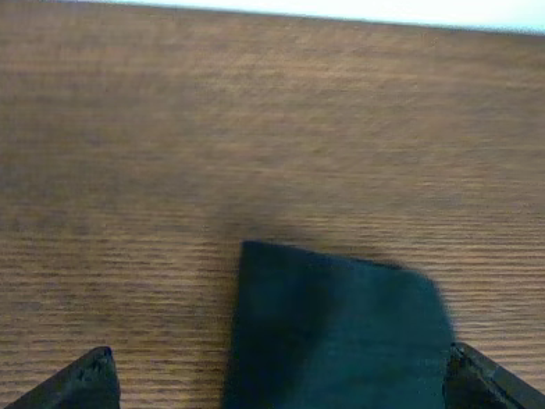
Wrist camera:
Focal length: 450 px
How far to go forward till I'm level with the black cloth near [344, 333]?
3.4 cm more.
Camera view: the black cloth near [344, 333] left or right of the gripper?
Right, no doubt.
